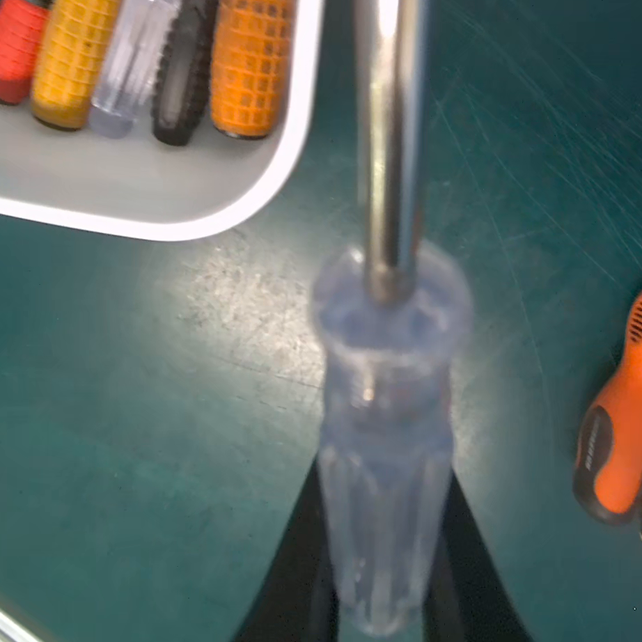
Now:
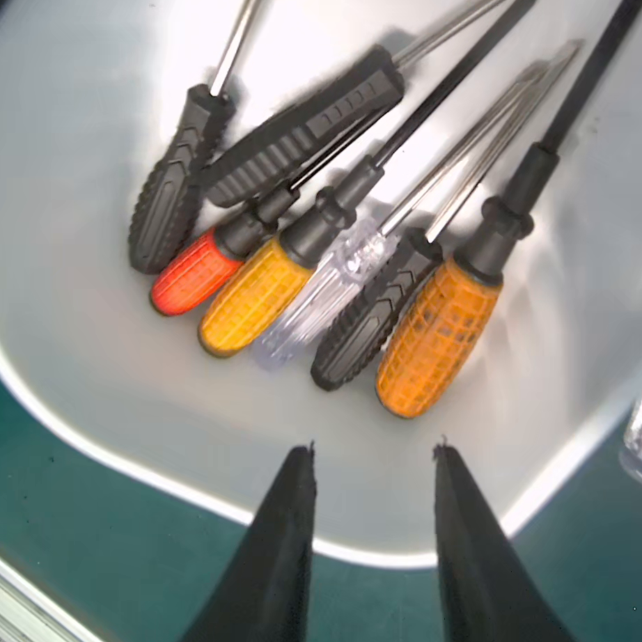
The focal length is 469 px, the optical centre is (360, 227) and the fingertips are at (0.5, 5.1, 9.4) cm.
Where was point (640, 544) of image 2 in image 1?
[542, 481]
